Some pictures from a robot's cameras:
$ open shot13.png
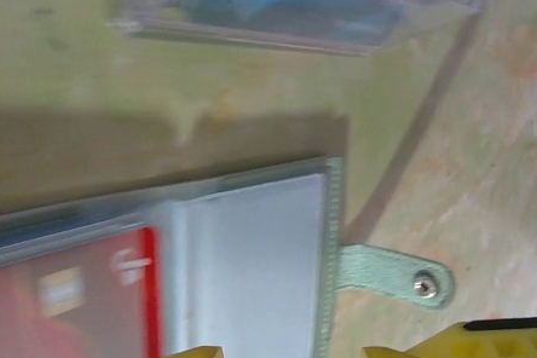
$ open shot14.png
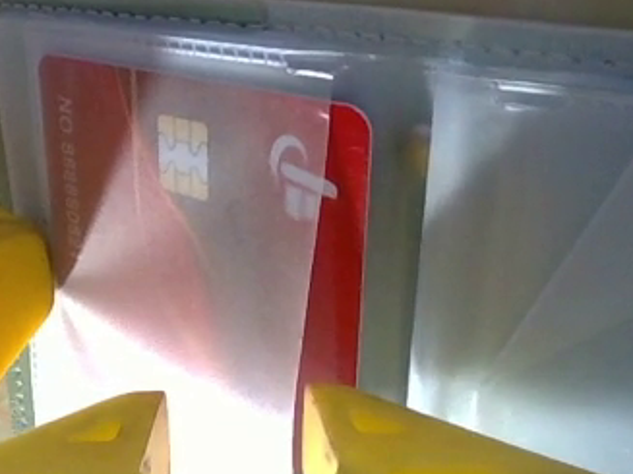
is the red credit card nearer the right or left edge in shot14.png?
Left.
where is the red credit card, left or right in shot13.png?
Left.
